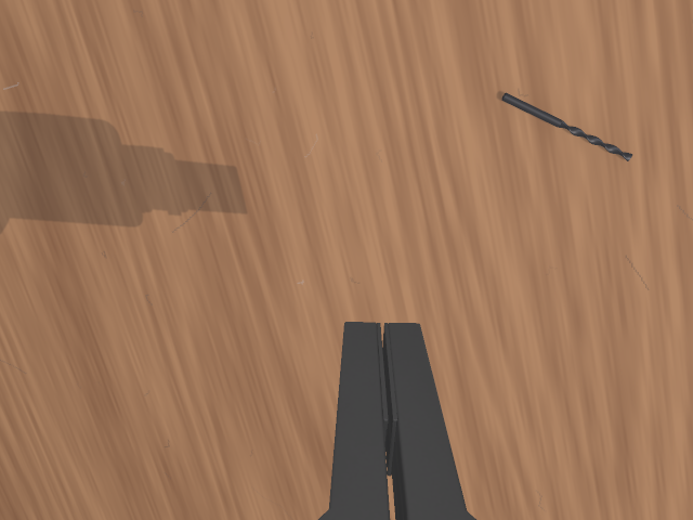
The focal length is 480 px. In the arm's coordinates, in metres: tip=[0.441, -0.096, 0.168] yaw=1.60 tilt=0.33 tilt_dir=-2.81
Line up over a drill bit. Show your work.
Drill bit: pixel (562, 125)
Spot straight below the gripper: (386, 267)
Gap right in the picture ≈ 0.068 m
Gap up in the picture ≈ 0.062 m
Picture right, in the arm's axes = (cos(yaw), sin(yaw)) = (cos(1.60), sin(1.60)) = (-0.029, 1.000)
Picture up, in the arm's axes = (-sin(yaw), cos(yaw)) = (-1.000, -0.029)
Move = gap right × picture right + gap up × picture up = 0.068 × (-0.029, 1.000) + 0.062 × (-1.000, -0.029) = (-0.064, 0.066) m
Goal = tip + move = (0.441, -0.096) + (-0.064, 0.066) = (0.377, -0.030) m
Length of the move = √((-0.064)² + 0.066²) = 0.092 m
Lined up to begin with (within 0.02 m)? 0.092 ≥ 0.02, so no
